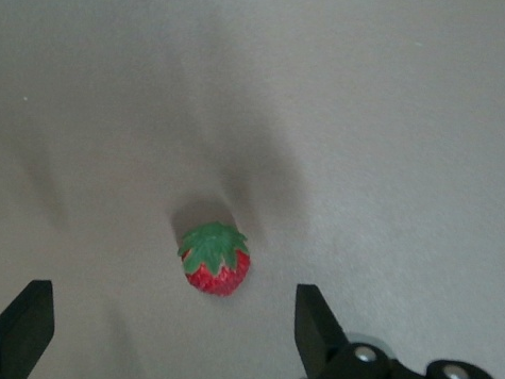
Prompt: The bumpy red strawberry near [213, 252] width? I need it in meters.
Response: 0.031

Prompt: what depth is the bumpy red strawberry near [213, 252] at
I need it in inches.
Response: 7.0

